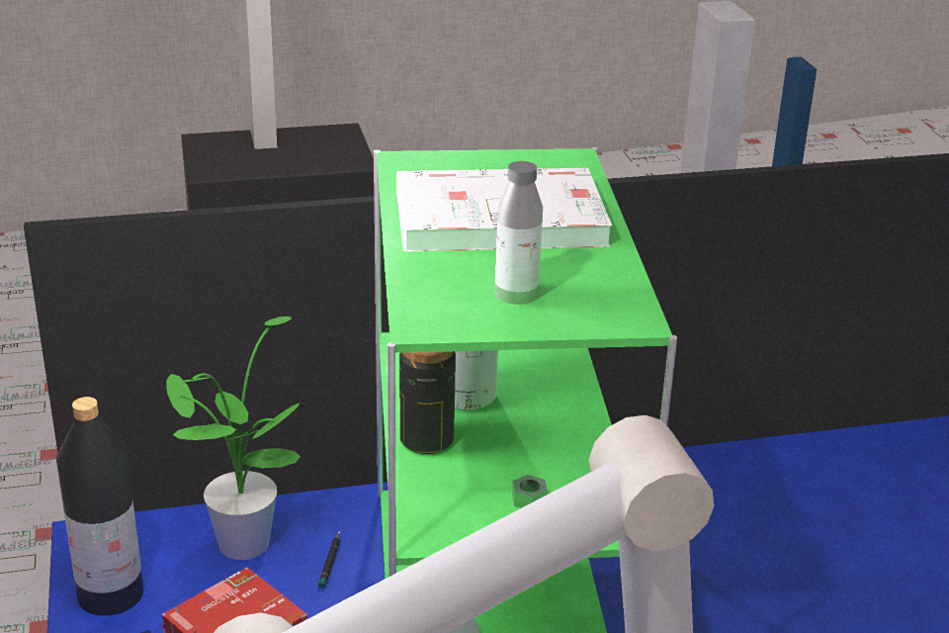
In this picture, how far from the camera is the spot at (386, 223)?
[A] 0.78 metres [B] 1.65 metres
B
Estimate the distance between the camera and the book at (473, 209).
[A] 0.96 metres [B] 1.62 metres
B
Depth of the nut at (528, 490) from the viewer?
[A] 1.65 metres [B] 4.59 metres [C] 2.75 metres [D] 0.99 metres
A
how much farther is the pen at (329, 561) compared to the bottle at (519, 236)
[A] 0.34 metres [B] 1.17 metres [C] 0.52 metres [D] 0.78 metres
C
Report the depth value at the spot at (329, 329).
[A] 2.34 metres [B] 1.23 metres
A
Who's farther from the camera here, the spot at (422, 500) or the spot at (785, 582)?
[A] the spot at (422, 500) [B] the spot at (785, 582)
B
